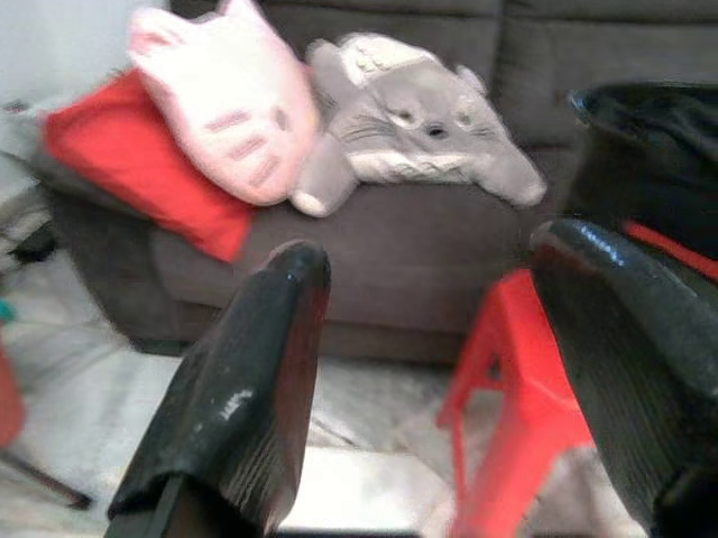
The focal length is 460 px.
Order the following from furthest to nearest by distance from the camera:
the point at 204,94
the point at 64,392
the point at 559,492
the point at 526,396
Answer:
the point at 64,392 → the point at 559,492 → the point at 204,94 → the point at 526,396

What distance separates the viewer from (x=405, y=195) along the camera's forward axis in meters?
0.873

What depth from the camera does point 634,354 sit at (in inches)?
2.54

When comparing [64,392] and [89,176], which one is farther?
[64,392]

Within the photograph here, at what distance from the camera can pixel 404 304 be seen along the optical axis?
0.852 m

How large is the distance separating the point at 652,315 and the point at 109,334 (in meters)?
1.317

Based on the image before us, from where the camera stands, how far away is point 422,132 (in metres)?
0.841

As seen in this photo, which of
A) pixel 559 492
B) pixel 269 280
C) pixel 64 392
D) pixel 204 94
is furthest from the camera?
pixel 64 392

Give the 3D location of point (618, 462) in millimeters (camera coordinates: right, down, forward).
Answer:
(40, 32, 71)

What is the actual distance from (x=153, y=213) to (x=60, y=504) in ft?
1.868

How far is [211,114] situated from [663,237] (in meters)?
0.617

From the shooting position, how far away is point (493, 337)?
2.283ft

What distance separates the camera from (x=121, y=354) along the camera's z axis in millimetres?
1113

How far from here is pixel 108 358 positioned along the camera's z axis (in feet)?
3.619

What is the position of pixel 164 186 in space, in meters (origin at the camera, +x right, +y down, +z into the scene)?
(-0.323, -0.123, 0.746)

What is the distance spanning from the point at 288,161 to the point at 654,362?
0.774 meters

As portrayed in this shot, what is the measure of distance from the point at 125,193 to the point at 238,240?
0.647 ft

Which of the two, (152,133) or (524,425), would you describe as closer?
(524,425)

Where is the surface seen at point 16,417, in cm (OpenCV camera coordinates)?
(-69.5, 31.6, 91.3)

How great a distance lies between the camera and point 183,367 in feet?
0.206

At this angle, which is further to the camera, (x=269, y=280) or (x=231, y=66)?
(x=231, y=66)

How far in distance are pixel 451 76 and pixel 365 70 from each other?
7.20 inches

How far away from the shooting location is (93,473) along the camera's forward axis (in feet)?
2.866
